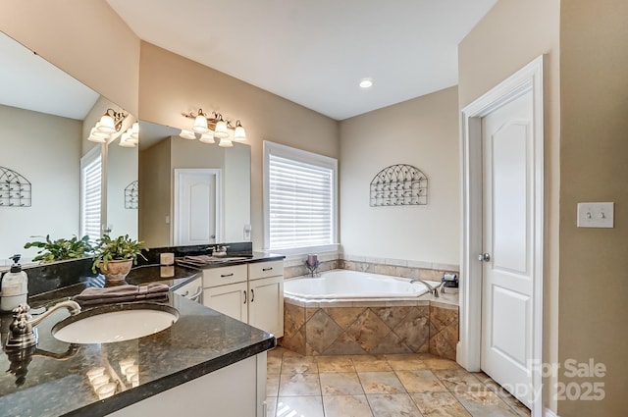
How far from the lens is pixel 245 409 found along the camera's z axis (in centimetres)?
86

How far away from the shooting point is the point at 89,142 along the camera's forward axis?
68.6 inches

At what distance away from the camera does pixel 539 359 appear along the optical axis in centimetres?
166

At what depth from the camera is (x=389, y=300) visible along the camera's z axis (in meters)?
2.72

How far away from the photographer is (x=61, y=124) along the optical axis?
1.55 m

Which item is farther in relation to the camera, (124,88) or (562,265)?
(124,88)

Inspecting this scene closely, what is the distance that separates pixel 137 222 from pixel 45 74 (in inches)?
45.6

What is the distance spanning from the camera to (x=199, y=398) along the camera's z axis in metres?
0.77

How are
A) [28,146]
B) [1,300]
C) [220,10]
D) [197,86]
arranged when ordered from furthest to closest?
[197,86] > [220,10] > [28,146] > [1,300]

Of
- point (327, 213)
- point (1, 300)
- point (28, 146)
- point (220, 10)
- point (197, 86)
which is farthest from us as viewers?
point (327, 213)

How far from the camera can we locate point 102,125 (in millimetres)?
1905

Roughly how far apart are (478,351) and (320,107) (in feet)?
9.97

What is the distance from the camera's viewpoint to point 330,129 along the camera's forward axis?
4.18m

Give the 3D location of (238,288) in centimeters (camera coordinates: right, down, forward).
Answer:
(-61, 66, 249)

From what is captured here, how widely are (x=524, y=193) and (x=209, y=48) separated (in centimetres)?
260

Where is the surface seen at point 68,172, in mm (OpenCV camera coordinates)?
(-1279, -189, 1590)

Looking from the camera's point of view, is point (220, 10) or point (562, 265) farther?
point (220, 10)

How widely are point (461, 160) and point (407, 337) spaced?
1.59 meters

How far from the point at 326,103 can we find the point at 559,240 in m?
2.81

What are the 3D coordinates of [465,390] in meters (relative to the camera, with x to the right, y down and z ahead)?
(1.06, 1.27, 2.13)

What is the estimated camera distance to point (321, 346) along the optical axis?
8.80ft

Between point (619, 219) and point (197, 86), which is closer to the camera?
point (619, 219)

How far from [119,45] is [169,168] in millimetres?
931
